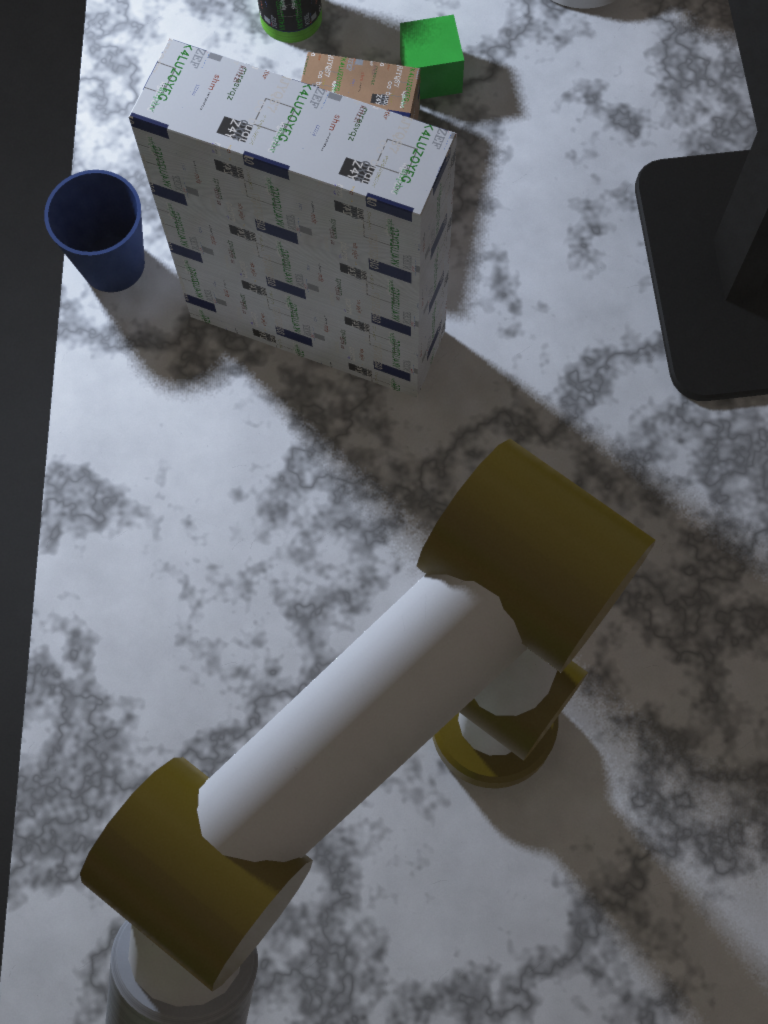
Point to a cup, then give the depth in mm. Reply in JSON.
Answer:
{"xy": [98, 225], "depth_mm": 1215}

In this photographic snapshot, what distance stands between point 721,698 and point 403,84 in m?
0.555

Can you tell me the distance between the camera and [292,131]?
3.055 ft

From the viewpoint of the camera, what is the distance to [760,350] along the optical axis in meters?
1.184

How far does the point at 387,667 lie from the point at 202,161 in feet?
1.510

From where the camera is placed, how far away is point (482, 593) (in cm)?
61.3

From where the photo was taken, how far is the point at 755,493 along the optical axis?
3.793 feet

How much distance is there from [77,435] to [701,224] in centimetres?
54.0

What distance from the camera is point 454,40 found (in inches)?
48.72

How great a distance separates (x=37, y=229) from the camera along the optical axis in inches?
87.88

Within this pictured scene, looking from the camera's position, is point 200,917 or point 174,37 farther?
point 174,37

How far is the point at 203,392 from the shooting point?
1190 millimetres

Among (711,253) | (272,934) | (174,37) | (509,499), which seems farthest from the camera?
(174,37)

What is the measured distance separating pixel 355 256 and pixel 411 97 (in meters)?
0.271

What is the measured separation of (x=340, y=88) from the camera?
3.967 ft

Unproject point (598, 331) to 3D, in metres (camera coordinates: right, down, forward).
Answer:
(0.175, -0.147, 1.202)

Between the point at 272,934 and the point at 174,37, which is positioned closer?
the point at 272,934

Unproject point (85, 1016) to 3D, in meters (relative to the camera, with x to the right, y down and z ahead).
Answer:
(-0.211, 0.356, 1.040)

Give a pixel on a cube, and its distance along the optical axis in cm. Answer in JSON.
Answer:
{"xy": [433, 54], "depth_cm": 123.4}
